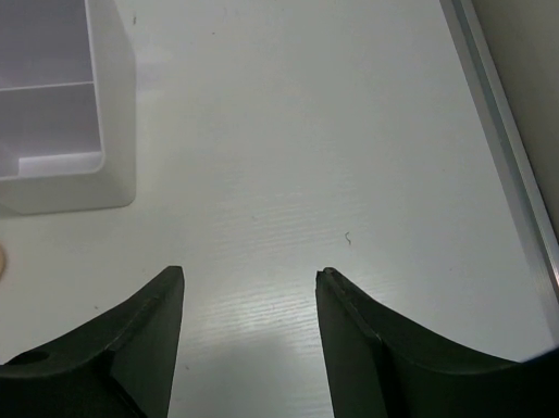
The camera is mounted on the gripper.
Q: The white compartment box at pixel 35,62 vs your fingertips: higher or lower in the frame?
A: higher
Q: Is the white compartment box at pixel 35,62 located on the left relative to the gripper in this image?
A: yes
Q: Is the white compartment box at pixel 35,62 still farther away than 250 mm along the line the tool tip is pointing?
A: no
